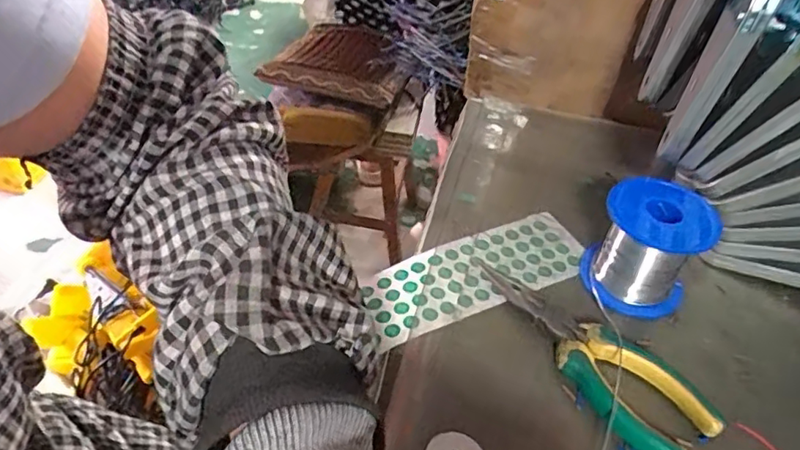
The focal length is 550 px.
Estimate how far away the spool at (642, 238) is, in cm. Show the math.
Edges: (678, 183), (624, 315)
True size ≈ 9.0 cm
Apparent size = √((678 - 624)² + (315 - 183)²) = 143 px
Distance from the camera = focal length · true size / apparent size = 550 · 9.0 / 143 = 34.6 cm
